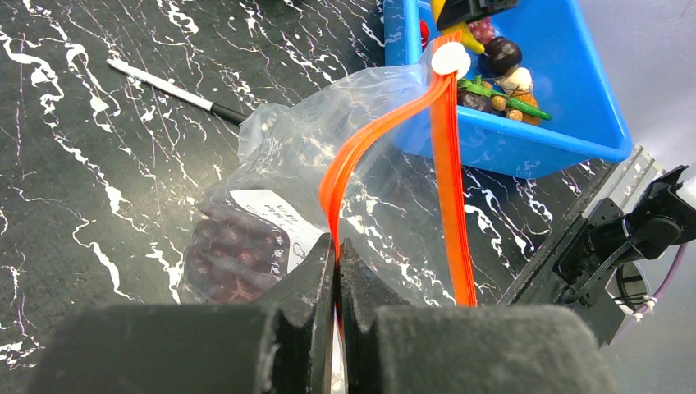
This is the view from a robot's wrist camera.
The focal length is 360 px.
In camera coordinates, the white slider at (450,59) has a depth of 16 cm.
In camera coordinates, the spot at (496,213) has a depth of 49 cm.
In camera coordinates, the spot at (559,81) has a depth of 53 cm.
